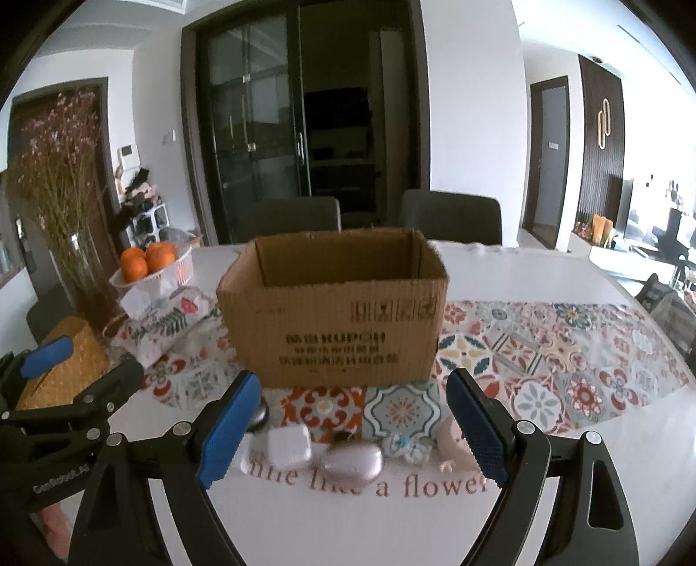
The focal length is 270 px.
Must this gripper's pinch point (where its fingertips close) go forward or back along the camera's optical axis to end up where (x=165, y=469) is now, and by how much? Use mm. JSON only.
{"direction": "back", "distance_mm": 80}

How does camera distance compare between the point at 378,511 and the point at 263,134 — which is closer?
the point at 378,511

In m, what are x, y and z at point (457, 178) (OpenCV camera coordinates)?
(0.598, -0.687, 1.330)

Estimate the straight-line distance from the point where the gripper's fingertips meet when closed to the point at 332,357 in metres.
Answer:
0.163

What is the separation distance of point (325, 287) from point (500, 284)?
1.460ft

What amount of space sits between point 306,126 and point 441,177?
2.950 feet

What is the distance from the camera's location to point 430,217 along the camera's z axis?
2.819 ft

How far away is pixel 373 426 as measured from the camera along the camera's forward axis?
27.7 cm

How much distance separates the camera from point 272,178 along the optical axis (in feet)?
5.156

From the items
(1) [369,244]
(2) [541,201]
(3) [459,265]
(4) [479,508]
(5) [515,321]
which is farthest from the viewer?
(2) [541,201]

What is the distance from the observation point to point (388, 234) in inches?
14.12

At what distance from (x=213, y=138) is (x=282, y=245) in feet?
5.572

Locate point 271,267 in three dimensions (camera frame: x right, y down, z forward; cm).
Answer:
(-11.9, -4.7, 38.5)

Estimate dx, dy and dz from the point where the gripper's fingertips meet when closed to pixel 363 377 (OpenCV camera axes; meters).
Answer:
(0.012, 0.056, 0.181)

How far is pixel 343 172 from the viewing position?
1.624 meters

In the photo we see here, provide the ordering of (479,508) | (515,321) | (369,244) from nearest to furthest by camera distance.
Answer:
(479,508) → (369,244) → (515,321)

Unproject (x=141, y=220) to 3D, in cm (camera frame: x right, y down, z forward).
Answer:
(-155.9, -58.7, 147.0)

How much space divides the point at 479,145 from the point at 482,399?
158.1 cm

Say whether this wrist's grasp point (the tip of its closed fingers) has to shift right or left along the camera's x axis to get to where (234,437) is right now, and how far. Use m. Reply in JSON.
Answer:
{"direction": "left", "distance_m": 0.043}

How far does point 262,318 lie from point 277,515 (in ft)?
0.658

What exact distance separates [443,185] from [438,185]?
0.092 feet

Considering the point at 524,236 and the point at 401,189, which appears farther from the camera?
the point at 524,236

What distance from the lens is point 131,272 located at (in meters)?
0.461

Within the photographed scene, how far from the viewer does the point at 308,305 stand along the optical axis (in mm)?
249

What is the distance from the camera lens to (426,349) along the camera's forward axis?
284mm

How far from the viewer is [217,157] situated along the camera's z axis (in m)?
1.503

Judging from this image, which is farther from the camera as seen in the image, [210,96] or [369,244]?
[210,96]
